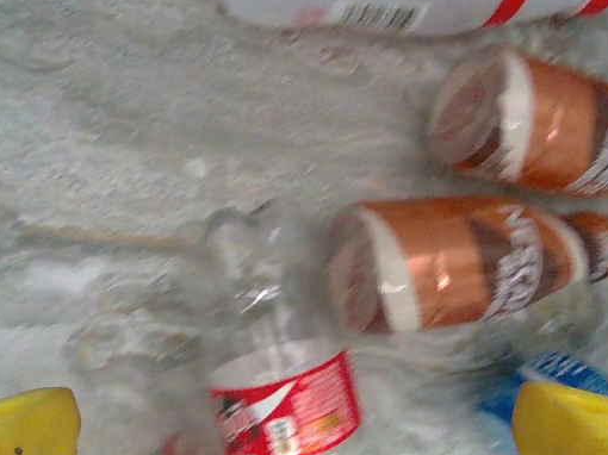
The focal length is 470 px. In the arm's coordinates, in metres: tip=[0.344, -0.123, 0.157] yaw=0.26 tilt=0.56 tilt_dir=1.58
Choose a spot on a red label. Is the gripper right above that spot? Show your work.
Red label: pixel (281, 410)
Spot straight below the gripper: (259, 352)
Offset right in the image ≈ 0.008 m
Offset up in the image ≈ -0.021 m
Image right, in the arm's axes = (cos(yaw), sin(yaw)) = (cos(0.26), sin(0.26)) = (0.966, 0.257)
Image up, in the arm's axes = (-sin(yaw), cos(yaw)) = (-0.257, 0.966)
Move = offset right · image right + offset up · image up = 0.008 · (0.966, 0.257) + (-0.021) · (-0.257, 0.966) = (0.013, -0.018) m
Target = tip + move = (0.344, -0.123) + (0.013, -0.018) = (0.357, -0.141) m
Distance to move = √(0.013² + (-0.018)²) = 0.022 m
Lined up (within 0.02 m)? 0.022 ≥ 0.02, so no
